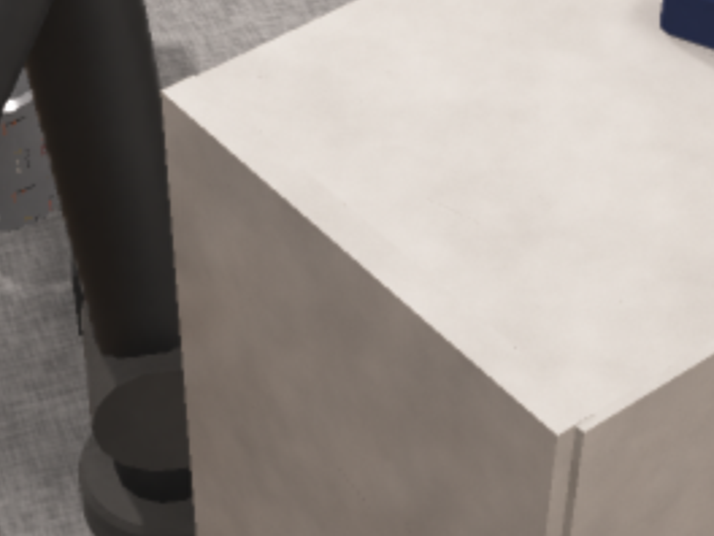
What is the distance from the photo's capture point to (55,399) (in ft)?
3.768

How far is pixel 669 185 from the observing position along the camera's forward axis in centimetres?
65.6

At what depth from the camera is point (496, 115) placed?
26.90 inches

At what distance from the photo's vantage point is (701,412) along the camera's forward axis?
2.030 feet

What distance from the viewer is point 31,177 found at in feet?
4.037

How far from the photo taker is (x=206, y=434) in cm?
80.8

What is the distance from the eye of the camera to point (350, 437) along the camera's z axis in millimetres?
692

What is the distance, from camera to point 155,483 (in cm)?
103.6
